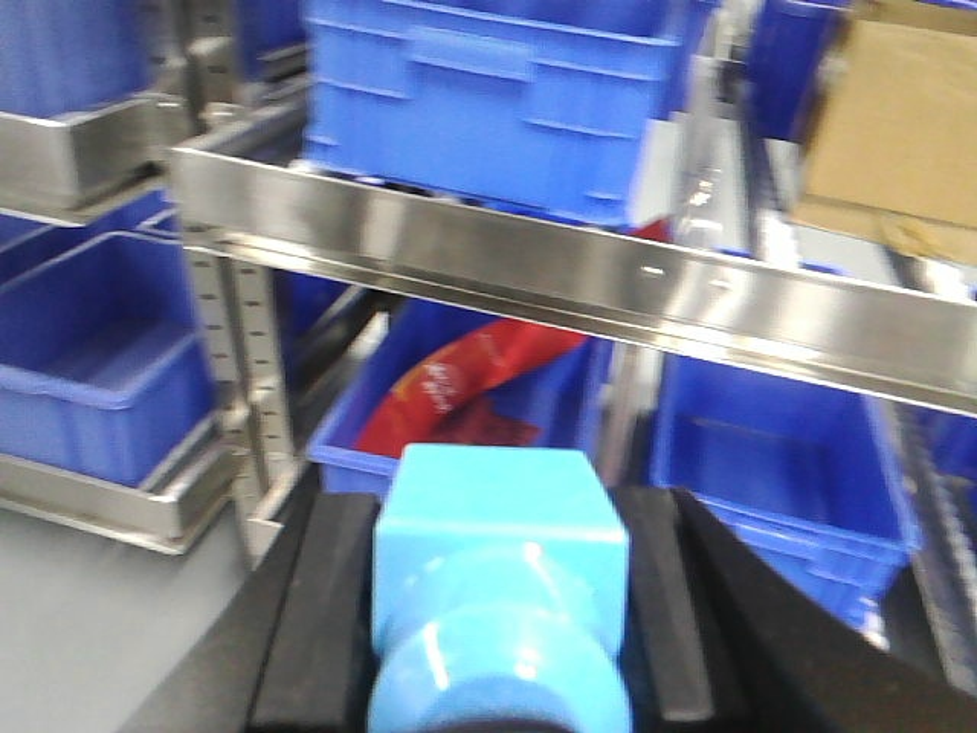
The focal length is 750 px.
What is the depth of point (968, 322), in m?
0.605
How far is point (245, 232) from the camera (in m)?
0.802
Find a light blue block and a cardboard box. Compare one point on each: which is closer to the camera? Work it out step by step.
Light blue block: at (498, 610), depth ≈ 8.5 cm
Cardboard box: at (895, 122), depth ≈ 67.8 cm
Depths: 8.5 < 67.8
Answer: light blue block
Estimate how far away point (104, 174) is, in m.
0.889
